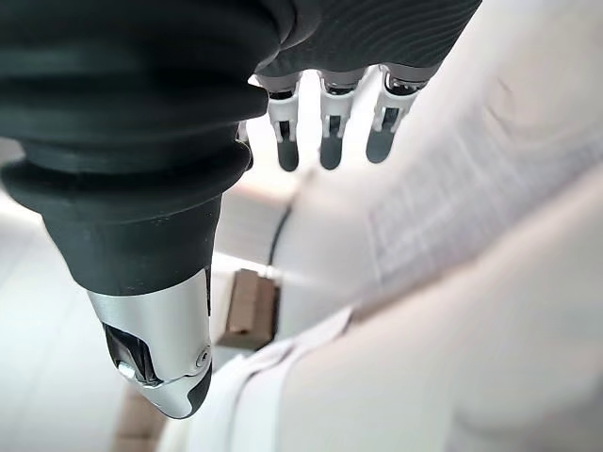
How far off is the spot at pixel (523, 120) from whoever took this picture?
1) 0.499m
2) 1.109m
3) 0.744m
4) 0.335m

3

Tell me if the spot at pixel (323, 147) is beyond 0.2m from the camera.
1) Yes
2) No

2

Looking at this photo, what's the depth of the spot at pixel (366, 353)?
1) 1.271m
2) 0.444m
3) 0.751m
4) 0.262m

2

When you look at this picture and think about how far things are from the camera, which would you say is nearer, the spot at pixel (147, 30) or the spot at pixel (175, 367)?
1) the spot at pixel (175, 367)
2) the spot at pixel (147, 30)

2

